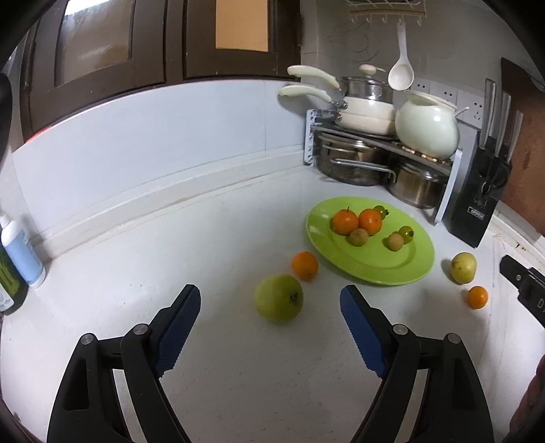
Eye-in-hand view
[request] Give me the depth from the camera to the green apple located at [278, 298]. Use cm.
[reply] 18.5 cm
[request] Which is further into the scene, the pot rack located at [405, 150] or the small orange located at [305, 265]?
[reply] the pot rack
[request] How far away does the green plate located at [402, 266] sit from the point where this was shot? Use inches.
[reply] 10.0 in
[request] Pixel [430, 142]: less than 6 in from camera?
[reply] no
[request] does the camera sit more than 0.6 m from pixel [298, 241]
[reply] no
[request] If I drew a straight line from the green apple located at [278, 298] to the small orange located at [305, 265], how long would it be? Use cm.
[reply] 7.0 cm
